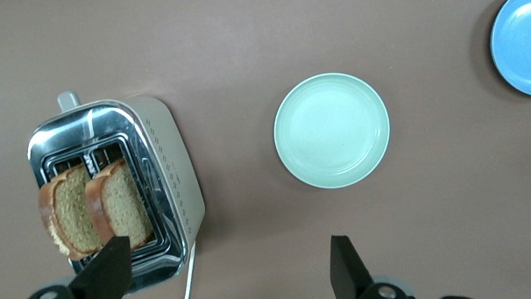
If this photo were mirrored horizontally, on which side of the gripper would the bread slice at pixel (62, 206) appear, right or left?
Right.
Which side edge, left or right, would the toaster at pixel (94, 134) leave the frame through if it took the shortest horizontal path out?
Left.
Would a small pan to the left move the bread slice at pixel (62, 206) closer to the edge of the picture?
No.
